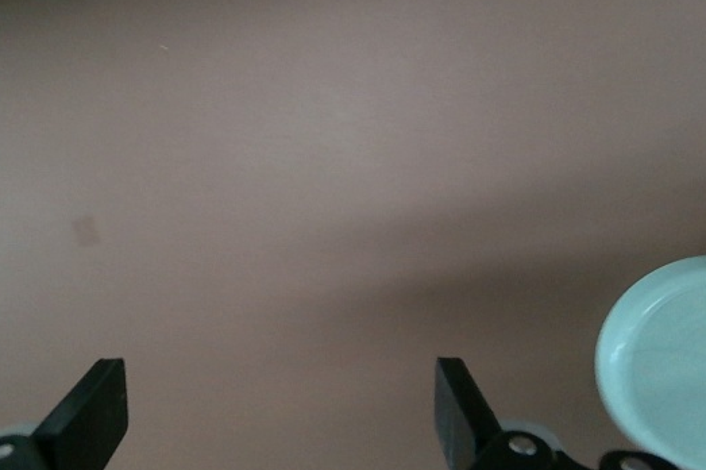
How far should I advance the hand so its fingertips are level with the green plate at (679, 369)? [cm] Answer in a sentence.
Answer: The approach-axis offset between the TCP and the green plate at (679, 369) is 23.9 centimetres.
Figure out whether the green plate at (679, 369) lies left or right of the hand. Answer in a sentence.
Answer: The lateral correction needed for the green plate at (679, 369) is to the right.
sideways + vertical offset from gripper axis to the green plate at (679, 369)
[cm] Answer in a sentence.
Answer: The alignment correction needed for the green plate at (679, 369) in the end effector's frame is 30.1 centimetres right and 11.6 centimetres down.
